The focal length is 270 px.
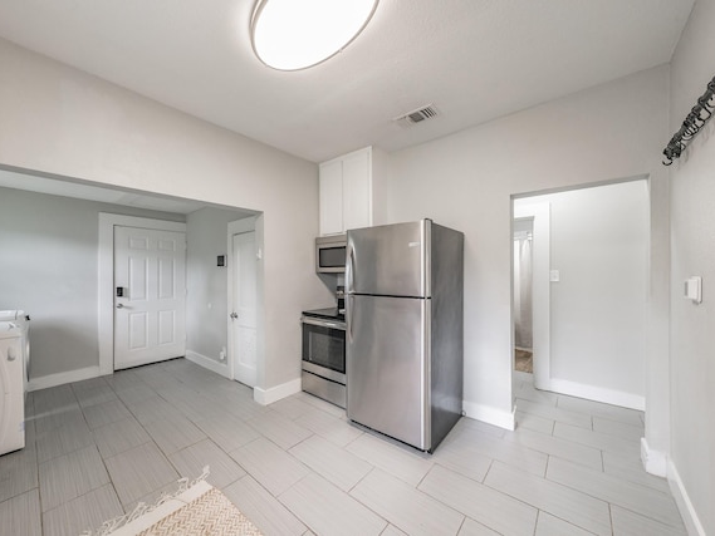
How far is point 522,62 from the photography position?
5.77 feet

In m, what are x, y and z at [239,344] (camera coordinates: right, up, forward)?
(-1.50, -0.96, 3.38)

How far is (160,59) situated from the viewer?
5.34 feet

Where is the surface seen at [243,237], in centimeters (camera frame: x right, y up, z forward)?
(-144, 38, 336)

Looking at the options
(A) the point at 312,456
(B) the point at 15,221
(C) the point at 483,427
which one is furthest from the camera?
(B) the point at 15,221

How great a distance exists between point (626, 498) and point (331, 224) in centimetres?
300

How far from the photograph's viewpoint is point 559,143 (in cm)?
215

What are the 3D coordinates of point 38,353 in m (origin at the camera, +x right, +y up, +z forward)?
(-3.72, -0.99, 3.02)

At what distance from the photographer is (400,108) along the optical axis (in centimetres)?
220

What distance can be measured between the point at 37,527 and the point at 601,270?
4.60m

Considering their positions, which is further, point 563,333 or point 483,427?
point 563,333

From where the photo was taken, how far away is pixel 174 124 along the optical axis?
6.87 feet

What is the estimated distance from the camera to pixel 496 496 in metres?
1.63

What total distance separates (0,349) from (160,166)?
5.70 feet

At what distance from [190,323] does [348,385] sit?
10.3 feet

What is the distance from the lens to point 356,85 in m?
1.92

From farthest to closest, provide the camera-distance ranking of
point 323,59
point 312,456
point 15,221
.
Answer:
point 15,221 → point 312,456 → point 323,59

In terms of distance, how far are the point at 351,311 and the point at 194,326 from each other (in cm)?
308

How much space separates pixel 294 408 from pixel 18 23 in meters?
3.16

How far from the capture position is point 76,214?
3.36 meters

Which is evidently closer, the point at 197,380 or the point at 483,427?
the point at 483,427

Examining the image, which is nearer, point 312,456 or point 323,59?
point 323,59

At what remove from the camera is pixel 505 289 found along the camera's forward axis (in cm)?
237
